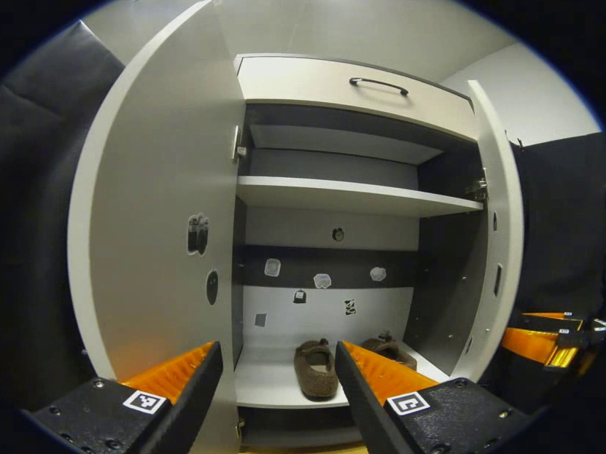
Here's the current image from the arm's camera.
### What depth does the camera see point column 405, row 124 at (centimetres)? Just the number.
36.3

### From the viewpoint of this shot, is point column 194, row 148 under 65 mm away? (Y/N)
N

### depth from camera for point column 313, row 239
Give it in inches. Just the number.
23.6

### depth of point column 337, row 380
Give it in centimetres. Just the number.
32.7

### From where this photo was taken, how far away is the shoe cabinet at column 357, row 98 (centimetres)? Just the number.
33.1

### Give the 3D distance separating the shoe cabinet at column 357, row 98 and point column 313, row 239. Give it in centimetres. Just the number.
39.7

